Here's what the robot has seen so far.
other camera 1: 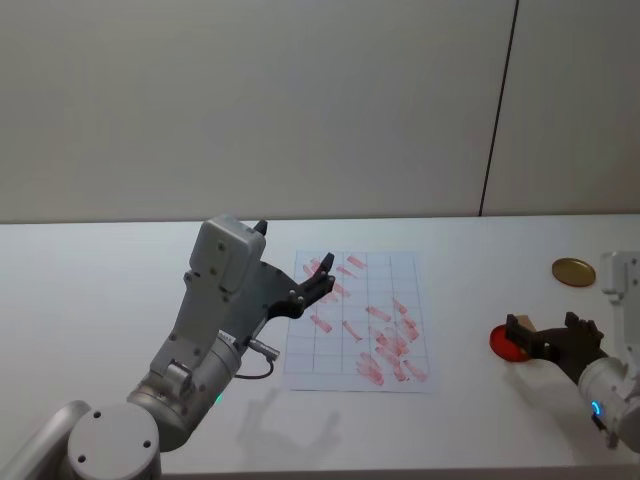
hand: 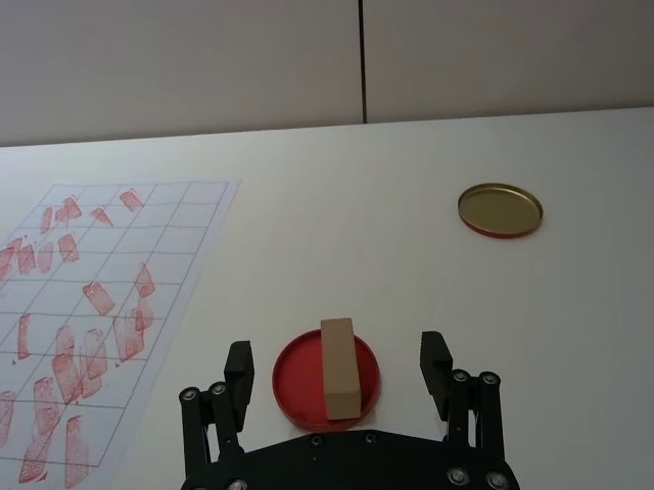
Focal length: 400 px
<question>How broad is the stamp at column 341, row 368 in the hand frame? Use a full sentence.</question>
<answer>Edge to edge, the stamp at column 341, row 368 in the hand frame spans 0.019 metres.</answer>
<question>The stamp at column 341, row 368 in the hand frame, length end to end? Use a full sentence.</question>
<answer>In the real world, the longest dimension of the stamp at column 341, row 368 in the hand frame is about 0.054 metres.</answer>
